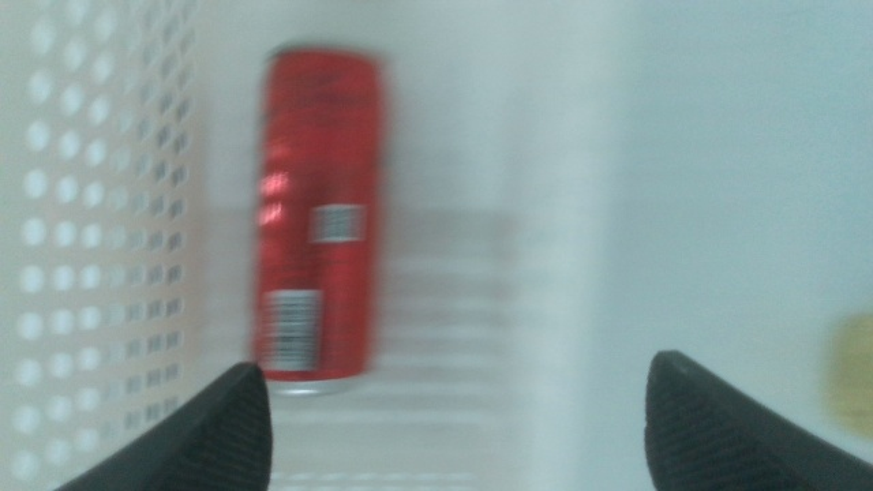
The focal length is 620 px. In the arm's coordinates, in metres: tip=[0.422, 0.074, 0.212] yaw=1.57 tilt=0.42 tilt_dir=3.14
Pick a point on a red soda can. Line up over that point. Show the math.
Red soda can: pixel (317, 216)
Where the gripper would land: (451, 319)
Gap right in the picture ≈ -0.053 m
Gap up in the picture ≈ 0.048 m
Picture right, in the arm's axes = (cos(yaw), sin(yaw)) = (cos(1.57), sin(1.57)) = (0.001, 1.000)
Picture up, in the arm's axes = (-sin(yaw), cos(yaw)) = (-1.000, 0.001)
Move = gap right × picture right + gap up × picture up = -0.053 × (0.001, 1.000) + 0.048 × (-1.000, 0.001) = (-0.048, -0.053) m
Target = tip + move = (0.422, 0.074) + (-0.048, -0.053) = (0.374, 0.021) m
Distance to move = √((-0.048)² + (-0.053)²) = 0.072 m
Lined up before the move (within 0.02 m)? 0.072 ≥ 0.02, so no
